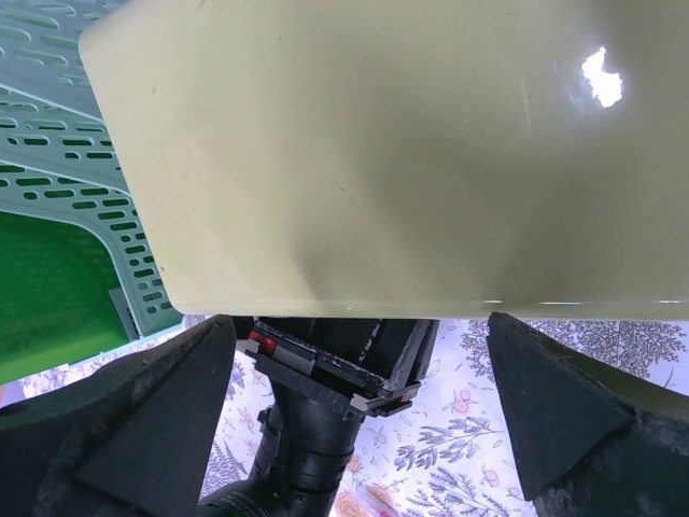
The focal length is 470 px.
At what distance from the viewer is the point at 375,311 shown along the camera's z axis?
0.168 metres

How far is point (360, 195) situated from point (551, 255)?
6.3cm

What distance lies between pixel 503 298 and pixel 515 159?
0.138 feet

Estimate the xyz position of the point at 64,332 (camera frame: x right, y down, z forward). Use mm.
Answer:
(-214, 56, 361)

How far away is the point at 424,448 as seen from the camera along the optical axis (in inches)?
15.47

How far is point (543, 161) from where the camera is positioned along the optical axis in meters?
0.123

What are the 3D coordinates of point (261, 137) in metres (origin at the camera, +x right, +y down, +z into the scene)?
(-0.030, -0.043, 0.168)

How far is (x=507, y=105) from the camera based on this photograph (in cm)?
12.4

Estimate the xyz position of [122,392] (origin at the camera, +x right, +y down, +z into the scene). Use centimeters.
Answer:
(-4.0, 2.4, 8.4)

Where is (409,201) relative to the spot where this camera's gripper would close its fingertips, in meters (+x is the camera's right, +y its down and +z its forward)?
(0.016, -0.038, -0.002)

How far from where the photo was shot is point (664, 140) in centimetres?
10.9

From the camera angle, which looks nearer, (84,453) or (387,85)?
(84,453)

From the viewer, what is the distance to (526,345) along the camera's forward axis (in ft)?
0.364

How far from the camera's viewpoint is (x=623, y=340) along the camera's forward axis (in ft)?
0.961

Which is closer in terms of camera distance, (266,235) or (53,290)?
(266,235)

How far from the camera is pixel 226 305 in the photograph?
20.7 centimetres

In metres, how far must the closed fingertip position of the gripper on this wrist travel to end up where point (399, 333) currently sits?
0.113

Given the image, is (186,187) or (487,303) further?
(186,187)

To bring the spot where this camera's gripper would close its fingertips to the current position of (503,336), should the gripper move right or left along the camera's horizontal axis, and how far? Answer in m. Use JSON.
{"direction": "right", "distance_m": 0.040}

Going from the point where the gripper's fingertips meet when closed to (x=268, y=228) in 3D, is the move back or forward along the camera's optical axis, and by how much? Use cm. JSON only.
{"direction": "forward", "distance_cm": 3.2}

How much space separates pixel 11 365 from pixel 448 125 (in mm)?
339

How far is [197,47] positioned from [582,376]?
16.1 centimetres

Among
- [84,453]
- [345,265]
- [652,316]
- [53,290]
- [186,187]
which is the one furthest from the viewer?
[53,290]

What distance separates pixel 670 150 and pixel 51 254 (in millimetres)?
407

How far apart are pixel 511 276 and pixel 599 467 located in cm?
6.9

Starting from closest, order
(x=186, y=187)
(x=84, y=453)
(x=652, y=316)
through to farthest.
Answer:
(x=84, y=453) → (x=652, y=316) → (x=186, y=187)

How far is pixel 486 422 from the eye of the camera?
35.7cm
